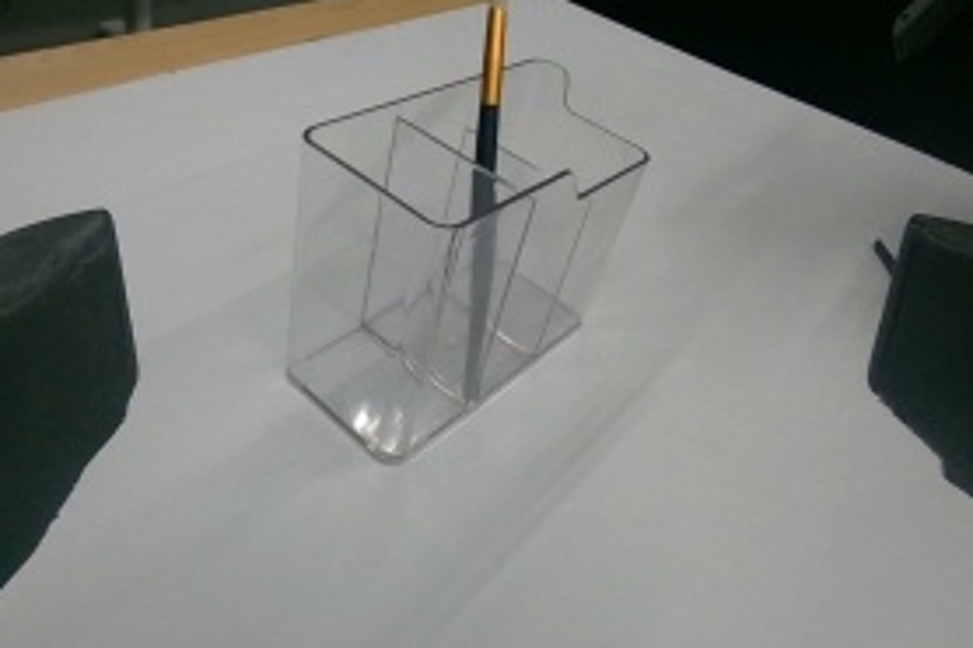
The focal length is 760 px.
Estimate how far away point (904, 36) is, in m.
0.376
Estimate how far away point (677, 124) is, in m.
0.542
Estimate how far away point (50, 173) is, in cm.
35.8
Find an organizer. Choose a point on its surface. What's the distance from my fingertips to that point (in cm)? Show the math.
Where the fingertips would meet: at (482, 237), depth ≈ 10.8 cm
Organizer: at (449, 253), depth ≈ 20.6 cm
Forward = object depth - fingertip depth = 20.6 - 10.8 = 9.8 cm
Right of the fingertips ≈ -0.4 cm
Down from the fingertips ≈ 0.0 cm
Distance = sqrt(forward^2 + right^2 + down^2) = sqrt(9.8^2 + (-0.4)^2 + 0.0^2) = 9.8 cm
